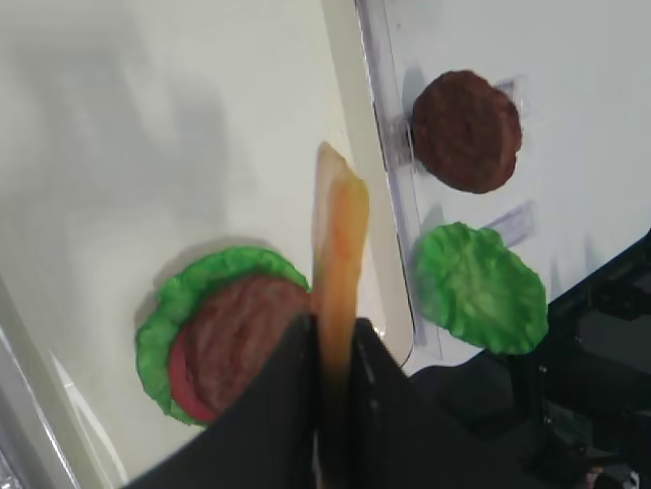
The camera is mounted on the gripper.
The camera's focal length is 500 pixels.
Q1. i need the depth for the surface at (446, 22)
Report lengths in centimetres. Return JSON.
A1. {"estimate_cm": 39.5}

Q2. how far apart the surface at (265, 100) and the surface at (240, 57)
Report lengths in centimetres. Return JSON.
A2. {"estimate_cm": 3.0}

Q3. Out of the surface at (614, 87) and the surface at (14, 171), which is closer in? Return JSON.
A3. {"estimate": "surface at (14, 171)"}

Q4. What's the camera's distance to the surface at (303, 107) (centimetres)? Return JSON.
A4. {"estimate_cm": 34.0}

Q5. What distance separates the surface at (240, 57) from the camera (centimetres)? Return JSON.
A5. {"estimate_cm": 31.2}

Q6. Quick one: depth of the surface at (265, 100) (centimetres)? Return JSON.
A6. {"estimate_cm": 32.5}

